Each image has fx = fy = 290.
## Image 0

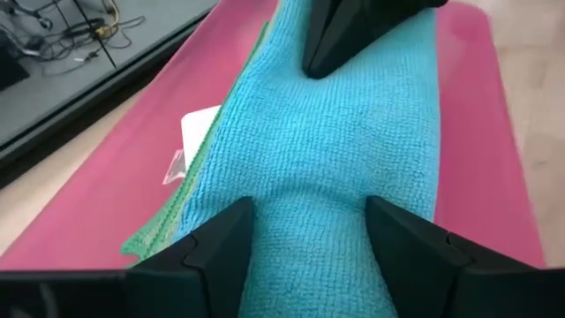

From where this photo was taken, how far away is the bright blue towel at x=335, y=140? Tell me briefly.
Approximately 4.6 inches.
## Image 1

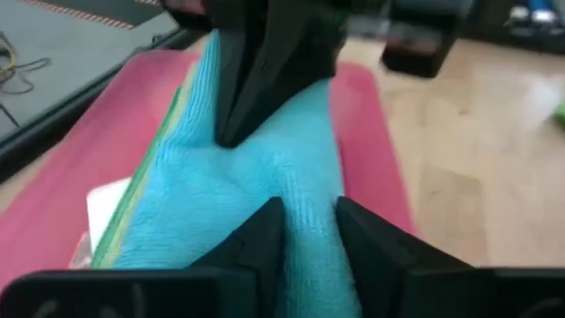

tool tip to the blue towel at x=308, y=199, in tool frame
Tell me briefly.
Move the gripper 0.1 inches to the left, 0.3 inches up and 0.1 inches back.
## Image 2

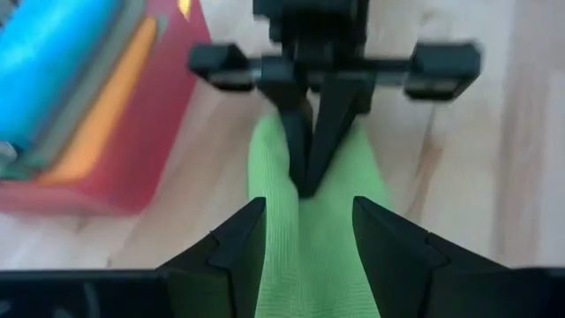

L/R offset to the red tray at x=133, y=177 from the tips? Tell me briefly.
About 5.2 inches to the left, I think.
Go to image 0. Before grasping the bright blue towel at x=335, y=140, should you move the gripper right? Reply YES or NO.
YES.
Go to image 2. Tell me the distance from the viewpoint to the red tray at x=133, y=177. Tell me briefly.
Close to 8.9 inches.
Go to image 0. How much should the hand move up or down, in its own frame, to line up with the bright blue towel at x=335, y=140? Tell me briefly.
Around 0.9 inches up, I think.
